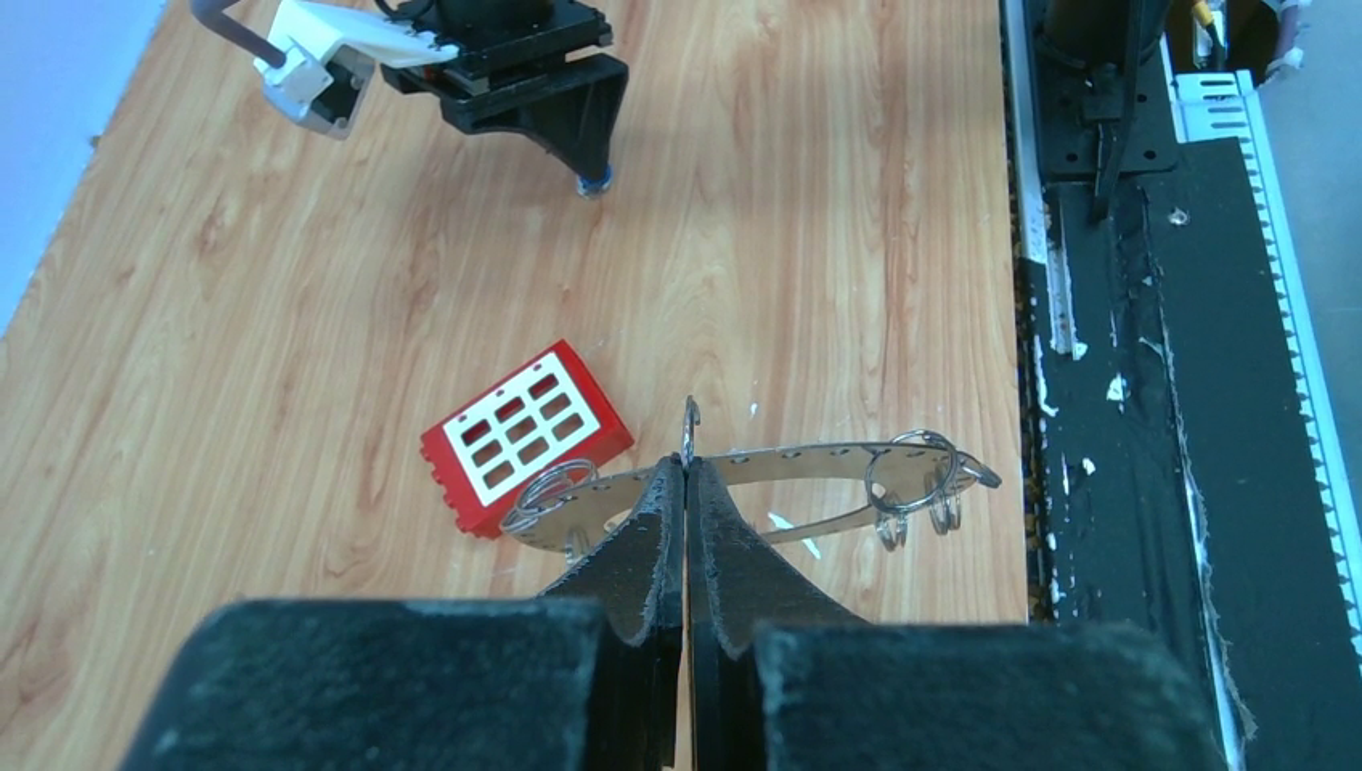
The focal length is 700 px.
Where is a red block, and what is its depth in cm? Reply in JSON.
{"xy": [542, 421], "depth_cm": 36.6}
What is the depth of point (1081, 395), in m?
0.353
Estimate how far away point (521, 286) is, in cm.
44.1
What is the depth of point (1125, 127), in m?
0.381
